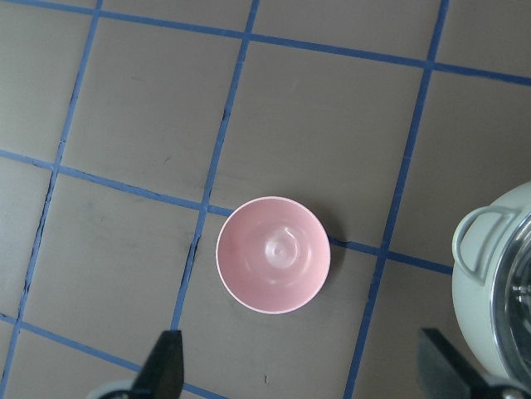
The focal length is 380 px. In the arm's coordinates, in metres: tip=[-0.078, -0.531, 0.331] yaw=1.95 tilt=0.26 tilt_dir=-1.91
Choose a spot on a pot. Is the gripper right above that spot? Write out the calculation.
Pot: at (491, 243)
Spot straight below the gripper: (328, 267)
Gap right in the image ≈ 0.149 m
Gap up in the image ≈ 0.030 m
Image right, in the arm's axes = (cos(yaw), sin(yaw)) = (cos(1.95), sin(1.95)) = (-0.370, 0.929)
Image up, in the arm's axes = (-sin(yaw), cos(yaw)) = (-0.929, -0.370)
Move = gap right · image right + gap up · image up = 0.149 · (-0.370, 0.929) + 0.030 · (-0.929, -0.370) = (-0.083, 0.127) m
Goal = tip + move = (-0.078, -0.531) + (-0.083, 0.127) = (-0.161, -0.404) m
Length of the move = √((-0.083)² + 0.127²) = 0.152 m
Lined up (within 0.02 m)? 0.152 ≥ 0.02, so no
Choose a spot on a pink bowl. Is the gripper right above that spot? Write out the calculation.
Pink bowl: at (274, 247)
Spot straight below the gripper: (328, 267)
Gap right in the image ≈ -0.070 m
Gap up in the image ≈ 0.021 m
Image right, in the arm's axes = (cos(yaw), sin(yaw)) = (cos(1.95), sin(1.95)) = (-0.370, 0.929)
Image up, in the arm's axes = (-sin(yaw), cos(yaw)) = (-0.929, -0.370)
Move = gap right · image right + gap up · image up = -0.070 · (-0.370, 0.929) + 0.021 · (-0.929, -0.370) = (0.006, -0.073) m
Goal = tip + move = (-0.078, -0.531) + (0.006, -0.073) = (-0.072, -0.604) m
Length of the move = √(0.006² + (-0.073)²) = 0.073 m
Lined up (within 0.02 m)? 0.073 ≥ 0.02, so no
